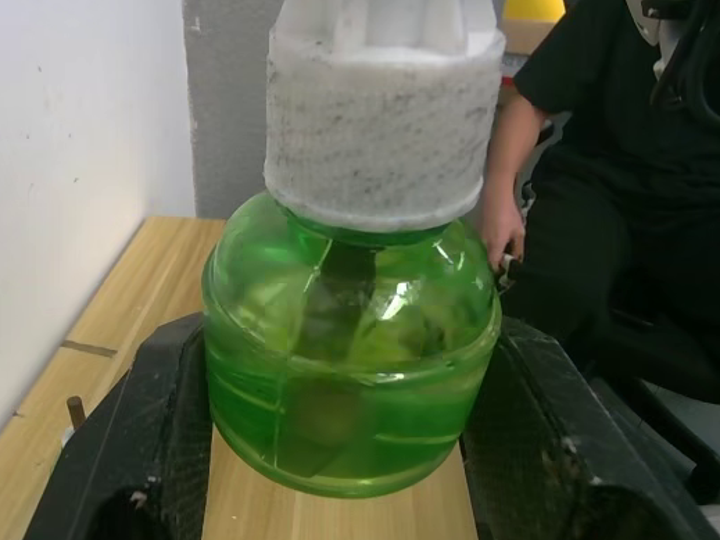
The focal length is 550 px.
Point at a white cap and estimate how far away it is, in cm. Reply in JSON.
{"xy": [408, 168], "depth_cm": 5.8}
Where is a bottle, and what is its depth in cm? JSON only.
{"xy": [365, 404], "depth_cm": 6.8}
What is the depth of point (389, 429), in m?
0.070
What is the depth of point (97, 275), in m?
0.491
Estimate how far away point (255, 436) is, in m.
0.074
